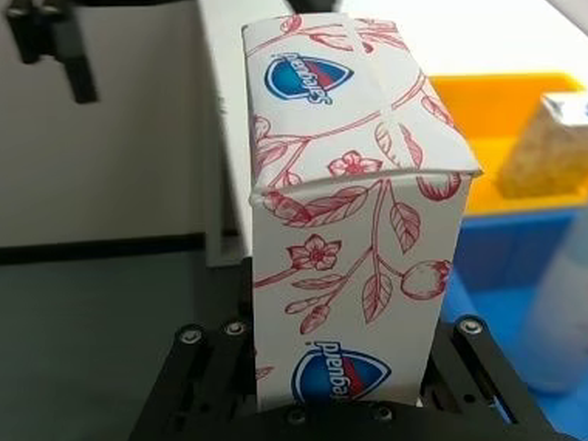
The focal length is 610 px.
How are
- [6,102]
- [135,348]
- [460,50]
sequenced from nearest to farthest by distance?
[460,50] → [6,102] → [135,348]

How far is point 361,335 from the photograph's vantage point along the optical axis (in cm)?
11.7

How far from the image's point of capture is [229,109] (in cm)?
57.6

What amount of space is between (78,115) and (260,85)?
3.388 feet

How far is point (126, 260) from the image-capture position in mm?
1321

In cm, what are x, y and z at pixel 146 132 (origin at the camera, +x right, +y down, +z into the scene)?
(-27.1, -16.2, 111.8)

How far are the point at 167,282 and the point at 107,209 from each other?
0.194 m

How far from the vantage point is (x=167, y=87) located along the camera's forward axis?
1057 mm

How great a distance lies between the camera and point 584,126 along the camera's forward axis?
0.423 m

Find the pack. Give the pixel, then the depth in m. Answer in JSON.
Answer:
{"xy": [345, 200], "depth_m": 0.095}

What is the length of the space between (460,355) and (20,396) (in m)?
1.108

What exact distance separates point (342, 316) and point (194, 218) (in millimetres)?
1202

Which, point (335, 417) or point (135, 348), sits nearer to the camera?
point (335, 417)

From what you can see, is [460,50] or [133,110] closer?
[460,50]

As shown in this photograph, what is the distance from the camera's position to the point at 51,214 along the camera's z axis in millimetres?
1226

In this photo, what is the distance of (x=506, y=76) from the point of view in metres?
0.532

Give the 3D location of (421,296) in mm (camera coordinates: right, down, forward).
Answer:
(24, 14, 112)

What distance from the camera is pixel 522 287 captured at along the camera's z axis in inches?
17.12
